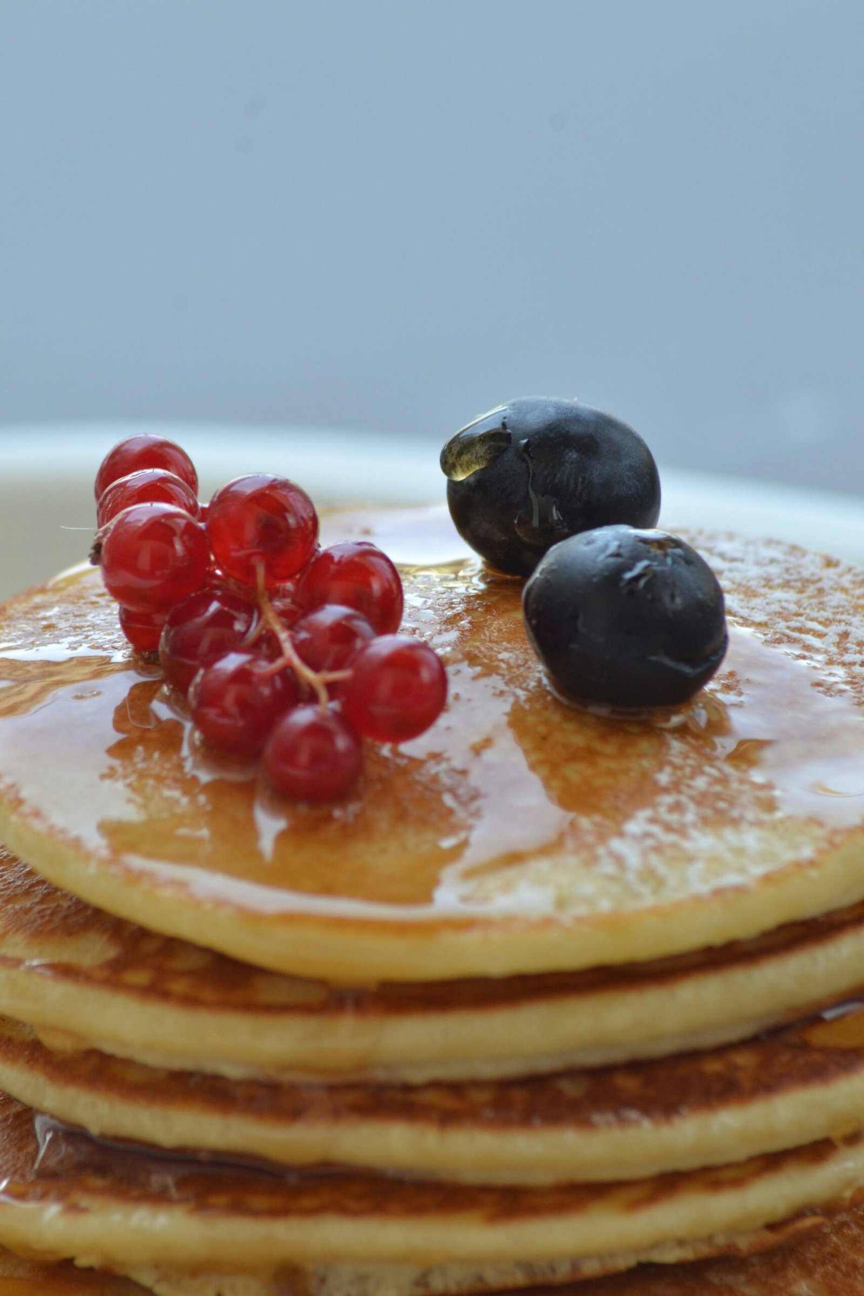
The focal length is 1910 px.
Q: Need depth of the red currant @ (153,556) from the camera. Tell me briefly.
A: The camera is 0.140 meters from the red currant @ (153,556).
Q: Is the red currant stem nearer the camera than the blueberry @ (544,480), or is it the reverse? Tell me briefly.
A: It looks like the red currant stem is nearer.
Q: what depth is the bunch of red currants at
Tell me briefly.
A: Looks like 0.138 meters.
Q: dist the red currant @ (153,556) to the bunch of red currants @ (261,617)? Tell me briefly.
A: They're about 0.009 meters apart.
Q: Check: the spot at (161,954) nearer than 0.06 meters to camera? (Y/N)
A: N
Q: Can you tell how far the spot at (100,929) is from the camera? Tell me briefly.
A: About 0.137 meters.
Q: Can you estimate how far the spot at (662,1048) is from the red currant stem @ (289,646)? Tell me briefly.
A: I get 0.038 meters.
